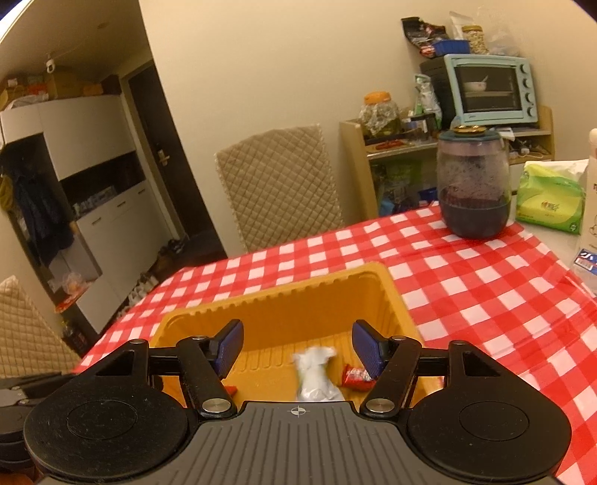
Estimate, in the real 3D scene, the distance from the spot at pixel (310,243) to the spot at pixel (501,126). approx. 38.2 in
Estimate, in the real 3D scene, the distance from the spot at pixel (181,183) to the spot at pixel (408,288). approx. 119.3 in
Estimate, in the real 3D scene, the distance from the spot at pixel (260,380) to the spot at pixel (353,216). approx. 43.6 in
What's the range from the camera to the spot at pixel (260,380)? approx. 10.8 in
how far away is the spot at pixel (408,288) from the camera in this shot approx. 12.9 in
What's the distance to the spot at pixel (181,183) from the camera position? approx. 112.3 in
